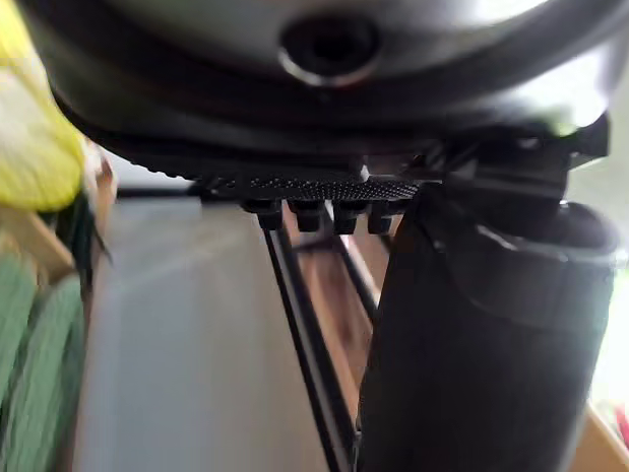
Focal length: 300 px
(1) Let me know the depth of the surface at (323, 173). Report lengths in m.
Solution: 0.064m
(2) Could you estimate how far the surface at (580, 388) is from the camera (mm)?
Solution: 49mm
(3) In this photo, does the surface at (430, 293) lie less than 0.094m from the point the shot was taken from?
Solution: yes
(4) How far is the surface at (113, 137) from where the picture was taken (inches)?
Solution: 2.3in
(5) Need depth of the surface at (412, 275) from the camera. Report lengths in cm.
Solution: 6.3cm
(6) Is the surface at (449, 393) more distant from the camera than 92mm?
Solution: no
